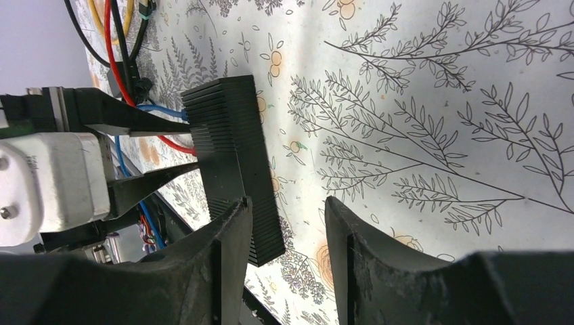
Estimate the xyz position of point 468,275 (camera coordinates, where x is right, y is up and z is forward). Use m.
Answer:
(0.022, -0.013, 0.035)

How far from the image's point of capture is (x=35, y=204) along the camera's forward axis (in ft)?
0.386

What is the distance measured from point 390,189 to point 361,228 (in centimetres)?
6.2

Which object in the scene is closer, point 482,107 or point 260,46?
point 482,107

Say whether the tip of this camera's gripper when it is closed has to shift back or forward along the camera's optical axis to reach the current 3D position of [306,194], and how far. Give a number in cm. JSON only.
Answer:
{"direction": "forward", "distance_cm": 5.1}

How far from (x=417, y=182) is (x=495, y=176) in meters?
0.033

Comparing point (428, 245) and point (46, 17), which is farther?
point (46, 17)

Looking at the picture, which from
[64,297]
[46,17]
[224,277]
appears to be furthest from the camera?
[46,17]

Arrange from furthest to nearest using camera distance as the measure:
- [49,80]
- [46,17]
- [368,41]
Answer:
[49,80] > [46,17] > [368,41]

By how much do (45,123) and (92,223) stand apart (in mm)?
330

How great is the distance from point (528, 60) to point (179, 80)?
0.923ft

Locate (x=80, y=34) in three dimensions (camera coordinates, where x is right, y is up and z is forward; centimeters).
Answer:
(-32.3, 20.4, 44.8)

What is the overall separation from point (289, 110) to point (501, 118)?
0.116 meters

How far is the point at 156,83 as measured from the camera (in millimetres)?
340

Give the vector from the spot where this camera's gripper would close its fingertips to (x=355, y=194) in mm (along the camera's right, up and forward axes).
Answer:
(39, 2, 21)

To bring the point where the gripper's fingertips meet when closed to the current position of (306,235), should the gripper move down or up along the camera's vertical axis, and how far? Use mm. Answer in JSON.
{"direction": "down", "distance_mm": 33}

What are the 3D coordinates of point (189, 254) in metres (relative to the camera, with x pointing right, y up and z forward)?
(-0.027, -0.023, 0.077)

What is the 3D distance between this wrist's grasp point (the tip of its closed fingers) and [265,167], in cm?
7.5

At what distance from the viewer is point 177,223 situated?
412 mm

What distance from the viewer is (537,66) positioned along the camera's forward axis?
0.099m

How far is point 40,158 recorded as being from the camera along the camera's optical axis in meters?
0.116

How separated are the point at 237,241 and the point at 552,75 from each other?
0.123 meters

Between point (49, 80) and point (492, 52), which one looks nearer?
point (492, 52)

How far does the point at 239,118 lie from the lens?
203 millimetres

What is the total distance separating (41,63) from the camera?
1.902 feet

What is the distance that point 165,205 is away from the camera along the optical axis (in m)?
0.435

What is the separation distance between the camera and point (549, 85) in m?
0.098
